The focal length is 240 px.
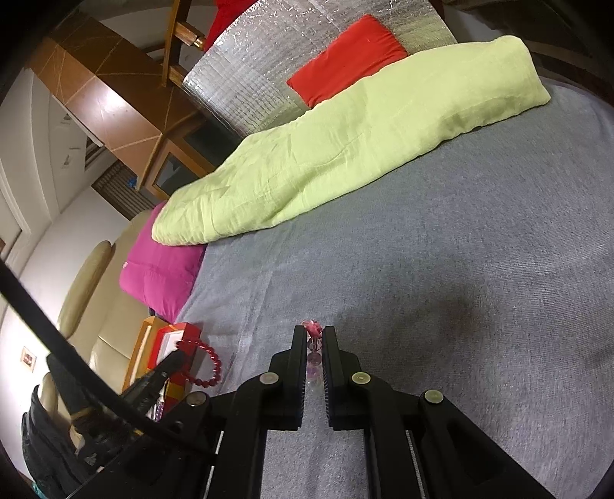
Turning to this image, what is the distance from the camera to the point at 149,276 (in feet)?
1.843

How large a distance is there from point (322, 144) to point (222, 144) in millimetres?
813

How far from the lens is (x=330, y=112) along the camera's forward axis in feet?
1.029

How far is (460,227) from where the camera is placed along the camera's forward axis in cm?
16.3

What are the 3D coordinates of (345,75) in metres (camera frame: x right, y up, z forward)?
(0.107, 0.604, 0.540)

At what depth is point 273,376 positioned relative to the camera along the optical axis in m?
0.077

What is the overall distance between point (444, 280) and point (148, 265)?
0.711 m

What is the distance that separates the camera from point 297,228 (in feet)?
1.158

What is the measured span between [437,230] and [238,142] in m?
1.026

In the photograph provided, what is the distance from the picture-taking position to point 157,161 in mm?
812

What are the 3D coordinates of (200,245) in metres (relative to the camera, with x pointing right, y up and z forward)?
(-0.301, 0.067, 0.592)

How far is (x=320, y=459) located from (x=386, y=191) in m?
0.275

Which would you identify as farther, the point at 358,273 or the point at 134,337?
the point at 134,337

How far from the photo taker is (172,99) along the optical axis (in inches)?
28.50

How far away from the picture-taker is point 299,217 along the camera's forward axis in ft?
1.234

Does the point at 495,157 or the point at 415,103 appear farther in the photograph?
the point at 415,103

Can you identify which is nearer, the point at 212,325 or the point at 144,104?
the point at 212,325
